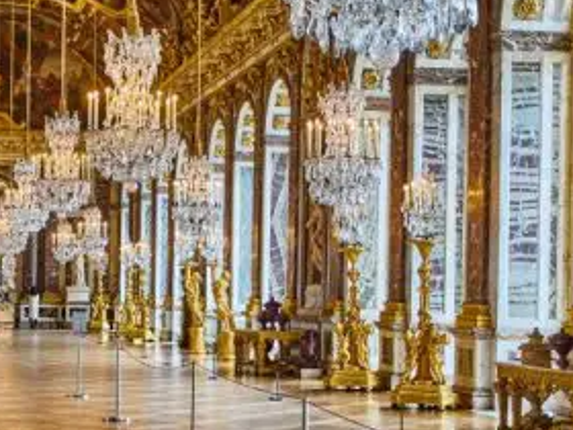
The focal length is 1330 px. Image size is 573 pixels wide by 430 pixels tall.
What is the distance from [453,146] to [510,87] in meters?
2.85

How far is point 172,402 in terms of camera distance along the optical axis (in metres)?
16.5

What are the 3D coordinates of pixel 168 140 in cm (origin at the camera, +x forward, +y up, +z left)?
(1540, 87, 136)

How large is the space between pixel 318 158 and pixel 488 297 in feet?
8.84

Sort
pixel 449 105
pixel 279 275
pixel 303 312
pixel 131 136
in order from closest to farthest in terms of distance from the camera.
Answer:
pixel 131 136 < pixel 449 105 < pixel 303 312 < pixel 279 275

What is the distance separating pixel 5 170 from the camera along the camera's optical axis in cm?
5046

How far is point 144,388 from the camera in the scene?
18.8m

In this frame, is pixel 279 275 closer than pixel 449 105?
No

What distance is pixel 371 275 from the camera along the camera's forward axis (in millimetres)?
21562

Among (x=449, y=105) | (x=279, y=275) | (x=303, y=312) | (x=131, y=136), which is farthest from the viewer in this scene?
(x=279, y=275)

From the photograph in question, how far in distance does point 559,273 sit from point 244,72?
562 inches

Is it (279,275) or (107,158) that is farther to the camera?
(279,275)

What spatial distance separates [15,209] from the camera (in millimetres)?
34026

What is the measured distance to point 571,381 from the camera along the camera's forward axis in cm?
1163

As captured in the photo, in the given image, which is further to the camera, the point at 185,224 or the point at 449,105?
the point at 185,224

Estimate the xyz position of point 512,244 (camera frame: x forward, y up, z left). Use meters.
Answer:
(16.29, -0.36, -2.67)

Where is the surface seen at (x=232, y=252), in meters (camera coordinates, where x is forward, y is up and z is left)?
(29.90, -0.85, 1.22)

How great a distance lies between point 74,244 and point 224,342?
16678mm

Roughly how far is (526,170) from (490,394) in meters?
2.71

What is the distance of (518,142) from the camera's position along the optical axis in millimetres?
16407

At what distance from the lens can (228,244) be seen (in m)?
30.1

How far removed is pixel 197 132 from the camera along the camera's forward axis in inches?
1268

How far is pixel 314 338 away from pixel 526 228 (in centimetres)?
654
